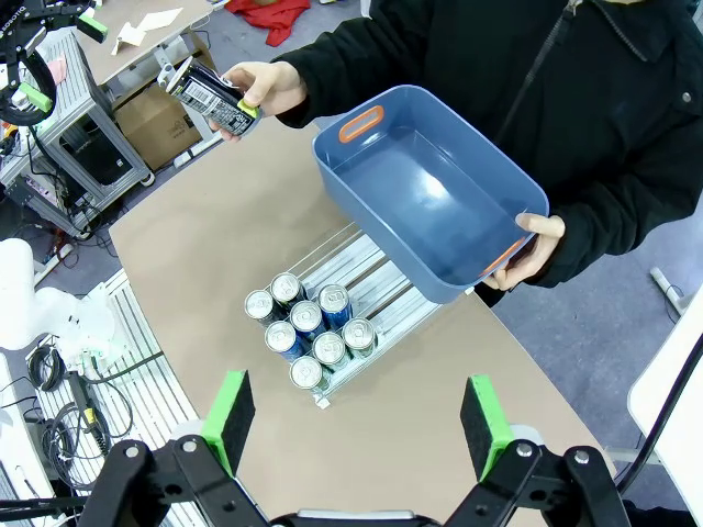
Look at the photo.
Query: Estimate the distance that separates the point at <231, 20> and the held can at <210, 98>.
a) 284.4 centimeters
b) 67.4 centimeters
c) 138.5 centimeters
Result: a
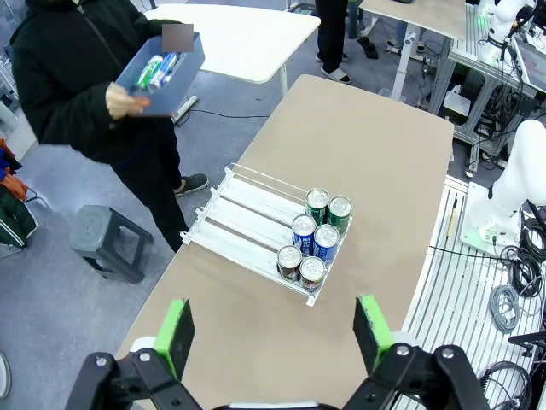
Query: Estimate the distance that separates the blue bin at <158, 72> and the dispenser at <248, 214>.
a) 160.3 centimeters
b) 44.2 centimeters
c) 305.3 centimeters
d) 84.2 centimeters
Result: b
